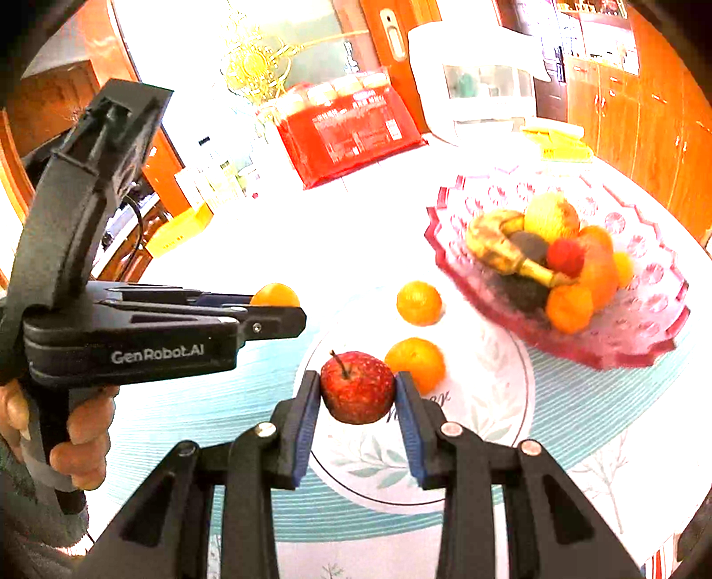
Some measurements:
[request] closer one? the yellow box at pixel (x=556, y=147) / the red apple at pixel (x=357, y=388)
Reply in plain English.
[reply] The red apple sits closer.
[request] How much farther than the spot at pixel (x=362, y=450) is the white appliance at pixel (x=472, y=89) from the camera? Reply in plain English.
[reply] The white appliance at pixel (x=472, y=89) is 200 mm farther back.
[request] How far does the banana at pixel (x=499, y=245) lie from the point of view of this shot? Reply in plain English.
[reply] It's about 181 mm away.
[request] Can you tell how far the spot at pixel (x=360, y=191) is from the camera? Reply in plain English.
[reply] Roughly 453 mm.
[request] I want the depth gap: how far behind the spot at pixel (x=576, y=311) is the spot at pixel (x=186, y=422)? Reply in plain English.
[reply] About 84 mm further away.
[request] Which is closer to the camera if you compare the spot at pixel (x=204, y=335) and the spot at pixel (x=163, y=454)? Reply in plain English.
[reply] Going with the spot at pixel (x=204, y=335).
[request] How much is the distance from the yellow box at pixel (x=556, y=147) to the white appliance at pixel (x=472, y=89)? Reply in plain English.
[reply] roughly 207 mm
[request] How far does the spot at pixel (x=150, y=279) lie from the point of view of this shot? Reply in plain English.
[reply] It's about 506 mm away.
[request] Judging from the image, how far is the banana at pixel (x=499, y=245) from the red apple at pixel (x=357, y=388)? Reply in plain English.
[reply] Just about 151 mm.
